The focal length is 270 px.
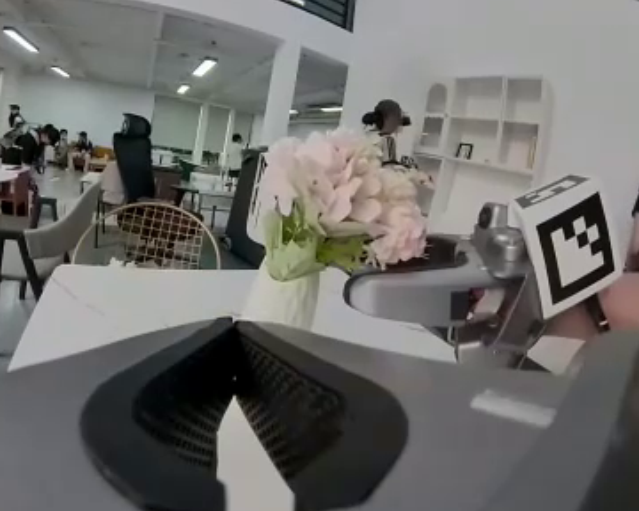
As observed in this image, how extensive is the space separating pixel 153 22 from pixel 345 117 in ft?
9.193

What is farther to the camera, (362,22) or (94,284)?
(362,22)

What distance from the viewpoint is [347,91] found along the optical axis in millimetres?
3126

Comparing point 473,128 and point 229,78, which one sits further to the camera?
point 229,78

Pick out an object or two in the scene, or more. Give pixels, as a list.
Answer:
- flowers [347, 201]

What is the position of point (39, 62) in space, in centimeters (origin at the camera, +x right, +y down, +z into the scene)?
(-505.1, -347.4, 231.7)

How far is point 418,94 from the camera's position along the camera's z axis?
2419mm

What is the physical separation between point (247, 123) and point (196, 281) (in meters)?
5.077

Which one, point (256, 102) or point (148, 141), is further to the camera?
point (256, 102)

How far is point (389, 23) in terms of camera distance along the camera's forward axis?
248.6 cm

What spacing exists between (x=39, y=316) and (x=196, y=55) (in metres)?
4.740

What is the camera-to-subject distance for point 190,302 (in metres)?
0.474

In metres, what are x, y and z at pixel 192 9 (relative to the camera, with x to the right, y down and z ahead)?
(-1.095, -2.421, 1.730)

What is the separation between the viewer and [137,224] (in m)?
1.434

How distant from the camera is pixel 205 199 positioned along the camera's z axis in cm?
290.5

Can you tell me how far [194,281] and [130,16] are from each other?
12.201 feet

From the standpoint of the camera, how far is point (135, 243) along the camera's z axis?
153.0cm

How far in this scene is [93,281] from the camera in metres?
0.394
